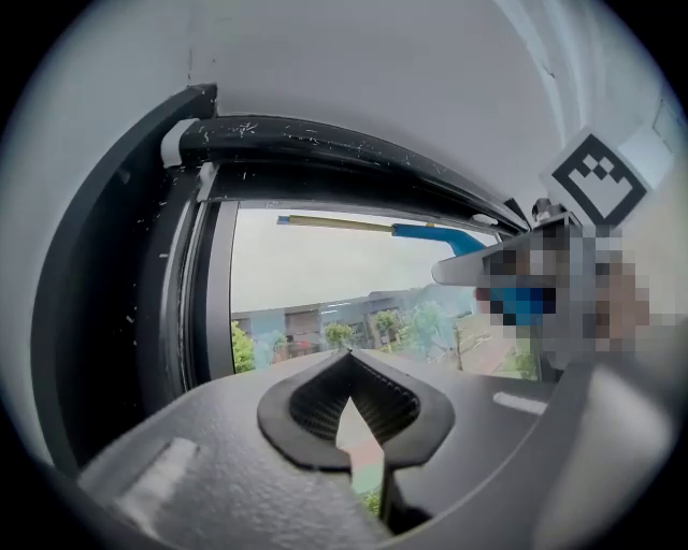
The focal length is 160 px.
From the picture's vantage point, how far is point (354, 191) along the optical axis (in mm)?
131

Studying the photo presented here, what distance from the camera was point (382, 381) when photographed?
71 mm

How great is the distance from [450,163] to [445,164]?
0.01m

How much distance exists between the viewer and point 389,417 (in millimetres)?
65

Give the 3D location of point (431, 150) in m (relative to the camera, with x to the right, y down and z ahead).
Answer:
(0.164, -0.234, 0.247)

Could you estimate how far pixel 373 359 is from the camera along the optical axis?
9.0 centimetres

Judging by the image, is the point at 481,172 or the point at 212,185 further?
the point at 481,172

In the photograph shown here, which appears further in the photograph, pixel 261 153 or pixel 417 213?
pixel 417 213

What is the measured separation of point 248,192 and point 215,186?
0.02m

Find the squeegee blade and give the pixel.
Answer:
(333, 223)

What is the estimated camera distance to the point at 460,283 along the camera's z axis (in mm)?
118

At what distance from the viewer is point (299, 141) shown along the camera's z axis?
0.314ft

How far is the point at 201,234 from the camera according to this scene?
88 mm

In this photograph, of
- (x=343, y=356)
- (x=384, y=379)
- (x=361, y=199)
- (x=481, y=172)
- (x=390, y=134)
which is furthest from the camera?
(x=481, y=172)

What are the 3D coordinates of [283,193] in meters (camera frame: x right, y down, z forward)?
(-0.046, -0.058, 0.107)

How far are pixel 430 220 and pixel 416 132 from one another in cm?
17.3

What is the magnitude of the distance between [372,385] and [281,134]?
0.17 meters

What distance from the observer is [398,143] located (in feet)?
0.75
